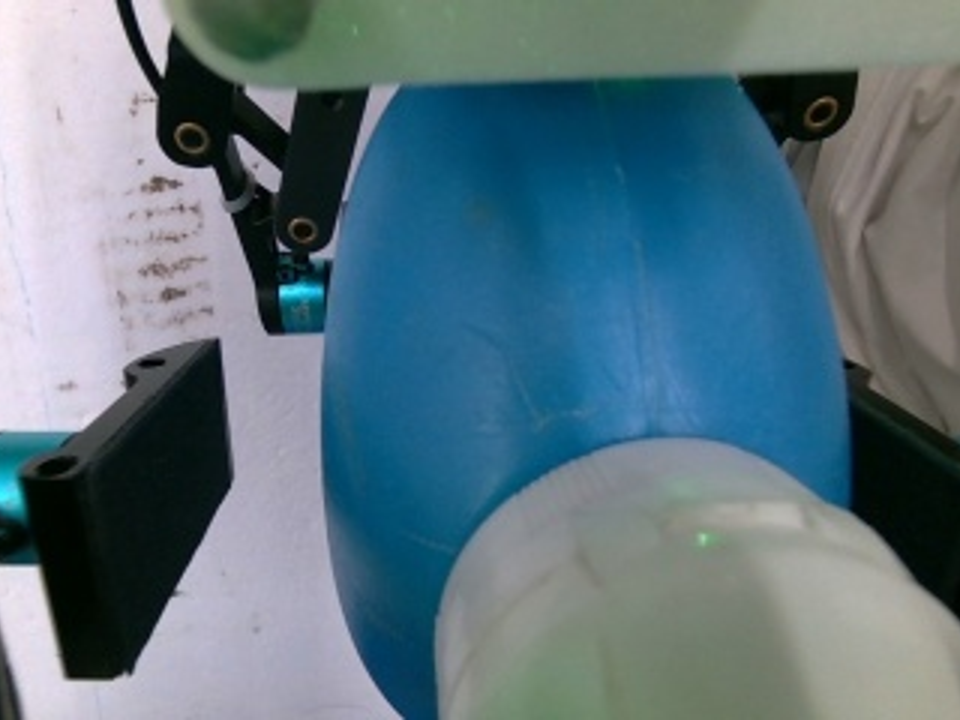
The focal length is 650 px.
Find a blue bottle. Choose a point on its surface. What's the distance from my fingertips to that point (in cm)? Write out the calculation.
Where the fingertips would meet: at (482, 402), depth ≈ 11.4 cm
Blue bottle: at (577, 295), depth ≈ 6.2 cm
Ahead = object depth − fingertip depth = 6.2 − 11.4 = -5.2 cm
Right of the fingertips ≈ 0.5 cm
Down from the fingertips ≈ -1.4 cm
Straight-line distance = √(ahead² + right² + down²) = √((-5.2)² + 0.5² + (-1.4)²) = 5.4 cm
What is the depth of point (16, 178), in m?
0.264
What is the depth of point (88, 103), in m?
0.262
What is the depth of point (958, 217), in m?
0.356
